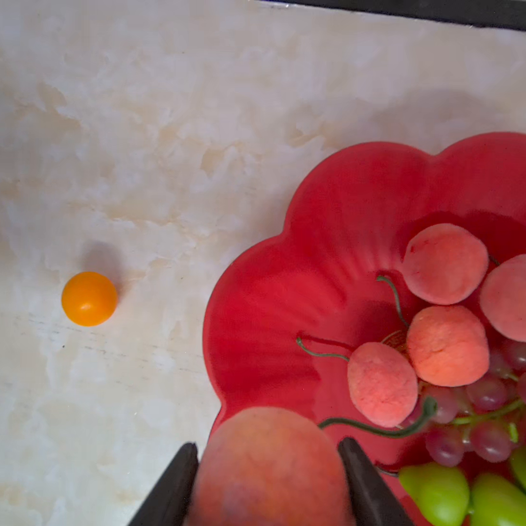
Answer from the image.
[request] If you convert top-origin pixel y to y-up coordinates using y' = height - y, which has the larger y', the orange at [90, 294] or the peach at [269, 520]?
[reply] the orange
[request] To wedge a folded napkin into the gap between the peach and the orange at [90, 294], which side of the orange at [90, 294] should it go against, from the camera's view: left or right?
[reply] right
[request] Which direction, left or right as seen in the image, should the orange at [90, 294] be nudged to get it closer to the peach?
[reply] right
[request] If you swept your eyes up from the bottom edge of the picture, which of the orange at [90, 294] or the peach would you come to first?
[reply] the peach
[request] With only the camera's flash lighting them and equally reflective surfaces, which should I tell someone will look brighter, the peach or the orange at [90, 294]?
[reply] the peach
